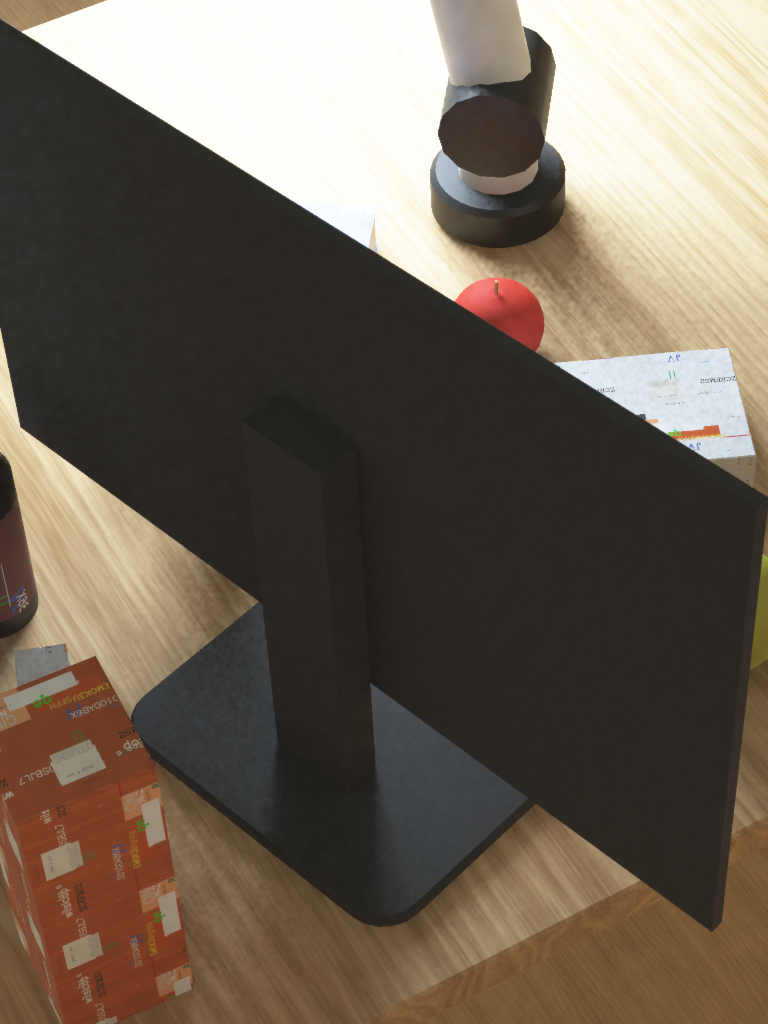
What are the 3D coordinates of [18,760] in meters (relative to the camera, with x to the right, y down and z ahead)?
(-0.178, 0.121, 1.288)

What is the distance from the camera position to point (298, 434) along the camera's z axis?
1324mm

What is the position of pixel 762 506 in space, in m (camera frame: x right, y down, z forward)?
(0.159, -0.002, 1.108)

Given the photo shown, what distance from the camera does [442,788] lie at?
1.51 m

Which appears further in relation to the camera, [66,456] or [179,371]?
[66,456]

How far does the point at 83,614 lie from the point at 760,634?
0.41 meters

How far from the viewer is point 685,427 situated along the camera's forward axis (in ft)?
5.41

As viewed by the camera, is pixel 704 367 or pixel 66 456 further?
pixel 704 367

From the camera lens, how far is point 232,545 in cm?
148.8

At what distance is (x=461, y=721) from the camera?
141.4 centimetres

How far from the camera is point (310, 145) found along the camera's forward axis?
1.89 meters

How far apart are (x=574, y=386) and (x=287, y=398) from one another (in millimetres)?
229

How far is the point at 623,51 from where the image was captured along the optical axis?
194.9cm

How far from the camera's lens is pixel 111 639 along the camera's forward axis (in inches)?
63.01

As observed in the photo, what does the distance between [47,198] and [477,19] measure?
0.40m

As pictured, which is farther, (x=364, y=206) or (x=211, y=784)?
(x=364, y=206)

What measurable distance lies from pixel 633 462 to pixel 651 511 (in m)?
0.03
